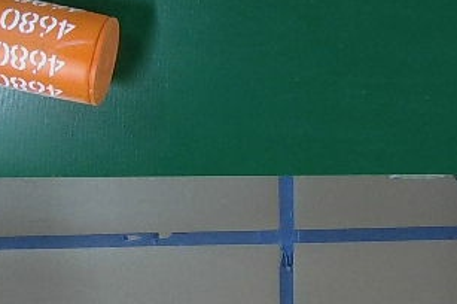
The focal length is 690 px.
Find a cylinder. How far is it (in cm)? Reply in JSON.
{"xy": [32, 45], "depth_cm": 34.6}
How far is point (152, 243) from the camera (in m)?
0.48
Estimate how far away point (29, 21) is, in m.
0.35
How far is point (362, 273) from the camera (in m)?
0.49
